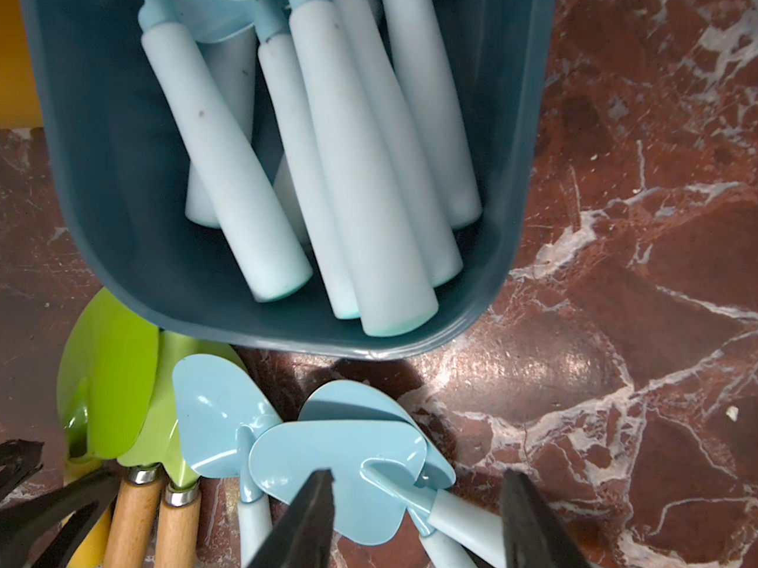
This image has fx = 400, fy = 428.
[request] Were the photo printed and hung upside down on a wall, which of the light wooden handle seen at (136,504) or the white handle seen at (269,255) would be seen nearer the ceiling?
[reply] The light wooden handle
[request] If an ultrasonic sensor beside the lens pinged both, which echo would return first: the white handle seen at (269,255) or the light wooden handle seen at (136,504)?
[reply] The white handle
[request] Does hugging the right side of the frame give more or less clearance from the light wooden handle seen at (136,504) than hugging the left side?
[reply] More
[request] If the camera fired its flash, would the white handle seen at (269,255) catch more of that light than the light wooden handle seen at (136,504)?
[reply] Yes
[request] Are both of these false from the camera's view: 'the light wooden handle seen at (136,504) is right of the gripper' and 'the gripper is left of the light wooden handle seen at (136,504)'?
[reply] Yes
